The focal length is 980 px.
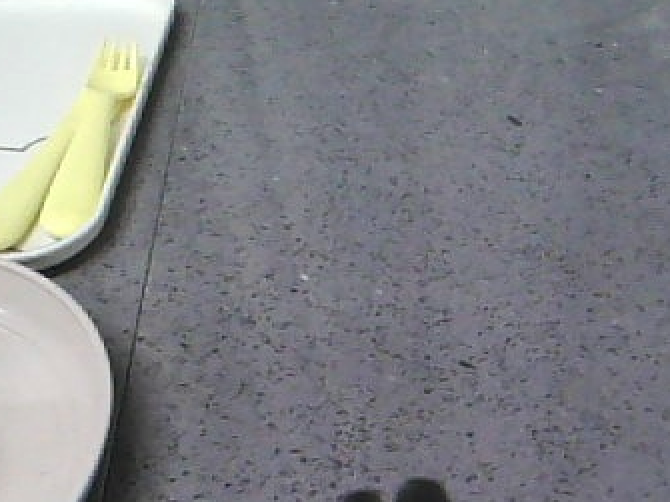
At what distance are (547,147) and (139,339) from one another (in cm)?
21.6

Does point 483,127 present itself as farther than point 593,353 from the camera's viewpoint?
Yes

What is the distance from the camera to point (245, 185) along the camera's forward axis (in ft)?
1.500

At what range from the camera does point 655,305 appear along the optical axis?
0.379 meters

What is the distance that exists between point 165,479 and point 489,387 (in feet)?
0.382

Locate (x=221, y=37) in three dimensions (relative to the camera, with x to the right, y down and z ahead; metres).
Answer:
(-0.065, -0.122, 0.576)

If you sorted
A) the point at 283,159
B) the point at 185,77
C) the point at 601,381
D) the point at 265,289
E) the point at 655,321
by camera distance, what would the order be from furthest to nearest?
the point at 185,77, the point at 283,159, the point at 265,289, the point at 655,321, the point at 601,381

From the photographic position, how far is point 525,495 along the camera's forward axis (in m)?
0.311

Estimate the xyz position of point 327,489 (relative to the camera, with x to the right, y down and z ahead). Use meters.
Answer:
(-0.003, 0.077, 0.318)

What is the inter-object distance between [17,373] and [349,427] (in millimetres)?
121

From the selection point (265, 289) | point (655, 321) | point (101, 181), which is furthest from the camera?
point (101, 181)

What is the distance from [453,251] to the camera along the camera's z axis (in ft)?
1.351

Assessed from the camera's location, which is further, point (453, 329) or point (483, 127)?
point (483, 127)

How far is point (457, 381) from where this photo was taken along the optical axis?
352mm

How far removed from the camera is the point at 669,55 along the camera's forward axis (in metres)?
0.539

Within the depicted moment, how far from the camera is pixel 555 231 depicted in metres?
0.420

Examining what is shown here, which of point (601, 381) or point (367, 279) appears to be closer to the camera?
point (601, 381)

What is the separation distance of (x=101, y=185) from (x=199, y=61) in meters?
0.139

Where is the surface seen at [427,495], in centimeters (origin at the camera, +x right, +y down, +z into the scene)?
(1.0, 2.7, 10.9)

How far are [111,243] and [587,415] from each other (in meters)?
0.213

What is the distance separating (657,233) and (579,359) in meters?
0.088

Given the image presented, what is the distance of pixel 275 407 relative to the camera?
0.347 m

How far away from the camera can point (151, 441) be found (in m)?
0.339
